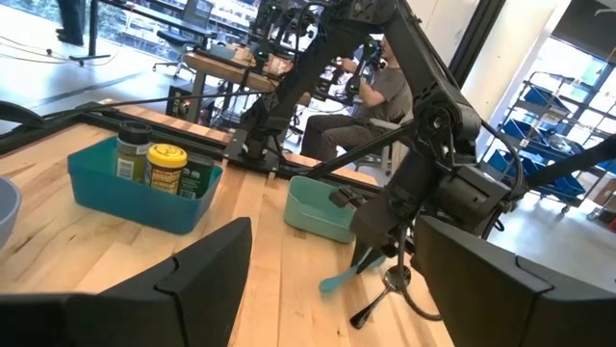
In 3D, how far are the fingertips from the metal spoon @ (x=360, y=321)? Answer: The gap from the gripper tips to the metal spoon @ (x=360, y=321) is around 34.9 cm.
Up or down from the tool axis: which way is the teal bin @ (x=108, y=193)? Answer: For pointing at the teal bin @ (x=108, y=193), the required vertical shift in the gripper's frame is down.
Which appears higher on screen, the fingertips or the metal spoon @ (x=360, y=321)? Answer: The fingertips are higher in the shot.
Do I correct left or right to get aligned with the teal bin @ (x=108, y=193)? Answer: To center on the teal bin @ (x=108, y=193), the arm must translate left.
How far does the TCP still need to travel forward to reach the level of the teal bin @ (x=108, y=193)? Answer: Along the tool axis, the teal bin @ (x=108, y=193) sits beyond the tool tip by 28.8 cm.
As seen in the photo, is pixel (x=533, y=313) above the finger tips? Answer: No.
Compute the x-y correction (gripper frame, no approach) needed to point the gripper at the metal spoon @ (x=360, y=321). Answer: The in-plane displacement from the gripper axis to the metal spoon @ (x=360, y=321) amounts to 5.5 cm to the right and 26.3 cm down.
